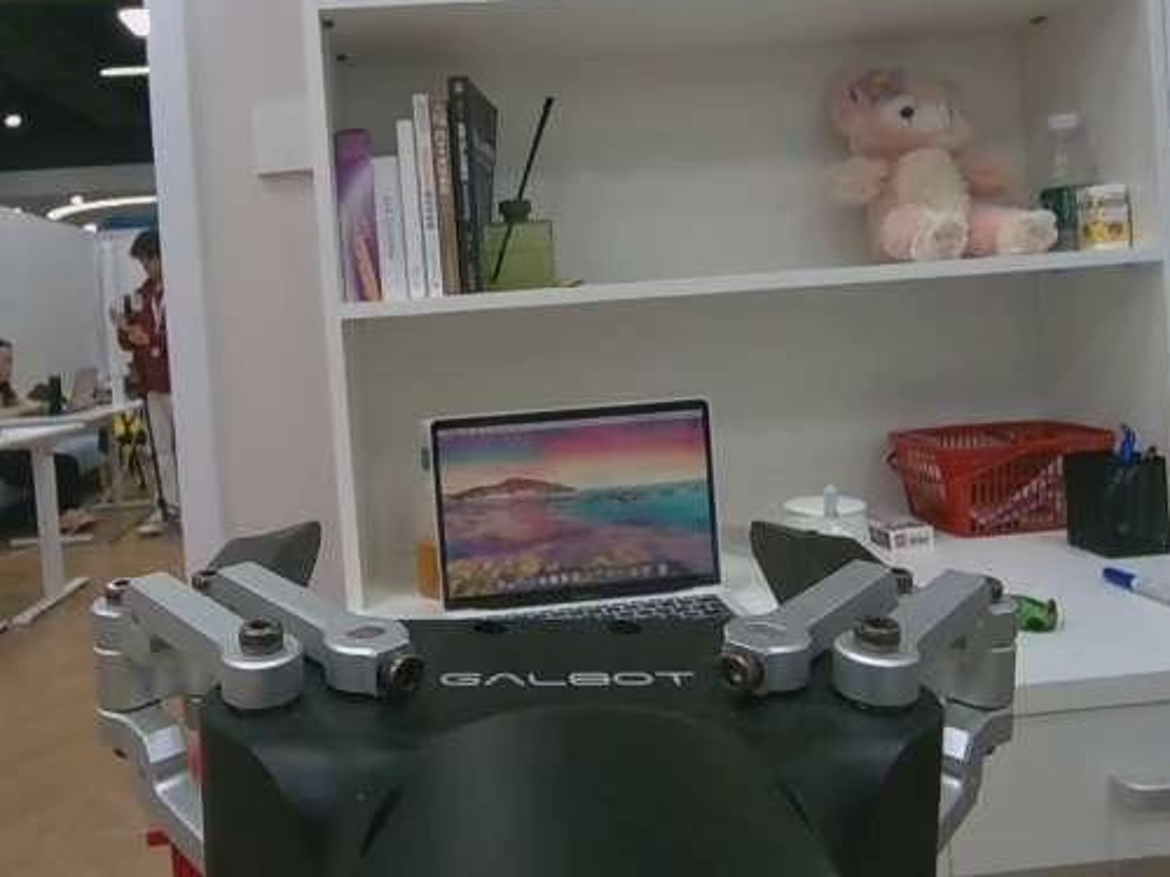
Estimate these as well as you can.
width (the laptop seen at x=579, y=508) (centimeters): 20.0
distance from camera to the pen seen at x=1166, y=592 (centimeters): 86.8
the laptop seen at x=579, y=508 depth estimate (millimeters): 975
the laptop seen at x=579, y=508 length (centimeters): 29.7
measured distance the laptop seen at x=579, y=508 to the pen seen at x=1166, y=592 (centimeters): 56.3
